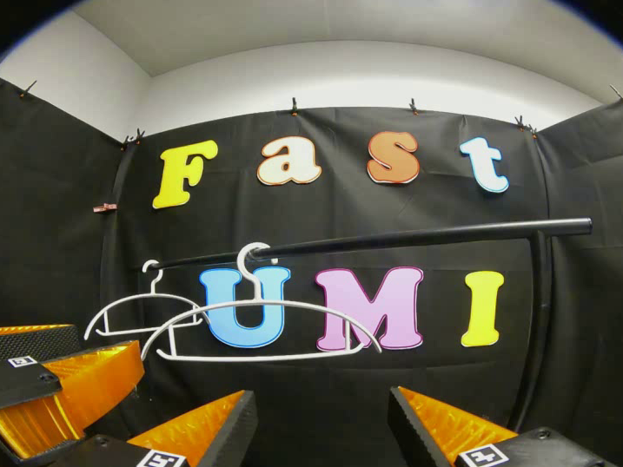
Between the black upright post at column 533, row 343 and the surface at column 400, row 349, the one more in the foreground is the black upright post at column 533, row 343.
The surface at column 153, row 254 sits 97 cm from the camera.
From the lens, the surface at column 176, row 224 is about 100 cm away.
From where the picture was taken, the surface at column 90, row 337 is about 75 cm away.
